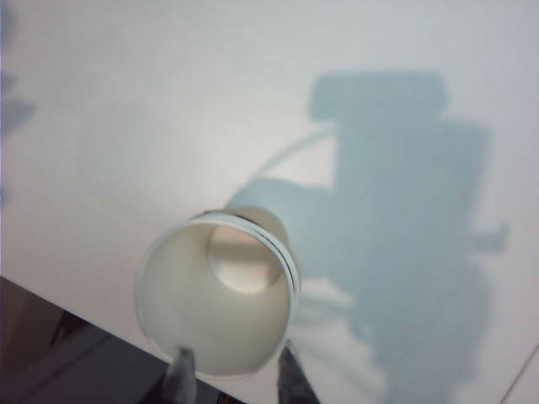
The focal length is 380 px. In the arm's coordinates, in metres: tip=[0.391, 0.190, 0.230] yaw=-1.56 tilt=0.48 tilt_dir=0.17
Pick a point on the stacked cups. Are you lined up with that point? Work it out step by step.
Stacked cups: pixel (216, 303)
Spot straight below the gripper: (286, 233)
Error right in the picture ≈ -0.042 m
Error up in the picture ≈ -0.040 m
Picture right, in the arm's axes = (cos(yaw), sin(yaw)) = (cos(-1.56), sin(-1.56)) = (0.011, -1.000)
Picture up, in the arm's axes = (-sin(yaw), cos(yaw)) = (1.000, 0.011)
Move = error right * picture right + error up * picture up = -0.042 * (0.011, -1.000) + (-0.040) * (1.000, 0.011) = (-0.040, 0.042) m
Target = tip + move = (0.391, 0.190) + (-0.040, 0.042) = (0.351, 0.232) m
Distance to move = sqrt((-0.040)^2 + 0.042^2) = 0.058 m
Lined up (within 0.02 m)? 0.058 >= 0.02, so no
